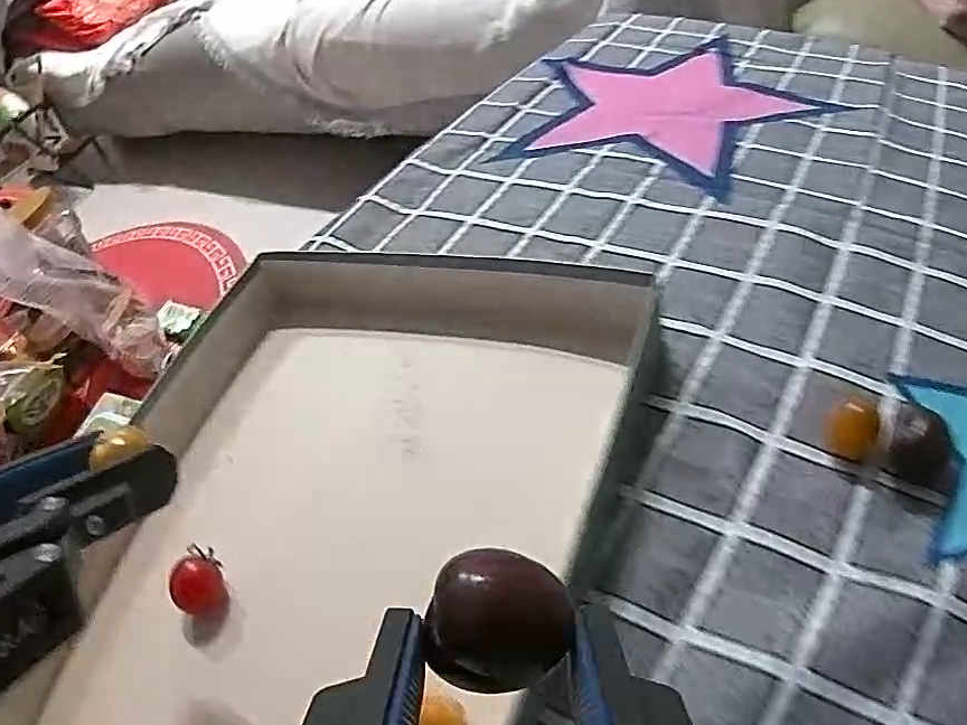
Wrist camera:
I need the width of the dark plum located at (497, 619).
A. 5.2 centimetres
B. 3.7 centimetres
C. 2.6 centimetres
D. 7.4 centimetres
C.
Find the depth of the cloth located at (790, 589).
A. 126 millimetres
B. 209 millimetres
B.
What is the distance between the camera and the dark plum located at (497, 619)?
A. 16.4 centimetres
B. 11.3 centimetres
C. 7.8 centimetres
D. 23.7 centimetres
B.
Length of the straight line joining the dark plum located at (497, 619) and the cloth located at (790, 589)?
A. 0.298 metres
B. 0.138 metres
B.
